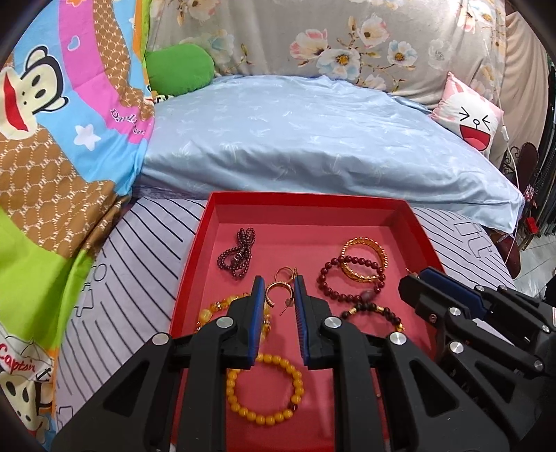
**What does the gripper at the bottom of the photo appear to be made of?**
Black plastic, possibly with metal screws

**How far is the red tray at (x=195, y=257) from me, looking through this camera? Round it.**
about 18 cm

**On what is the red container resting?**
The red container is resting on the striped fabric.

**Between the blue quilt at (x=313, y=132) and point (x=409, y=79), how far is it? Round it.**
about 93 cm

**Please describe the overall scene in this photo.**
A black gripper reaches over a red container holding several pieces of jewellery, including beaded strands and ring-shaped pieces. The container rests on striped fabric, with a colourful cartoon-patterned fabric to the left. Behind it are light blue bedding, a green rounded object and a pillow with a watermelon design.

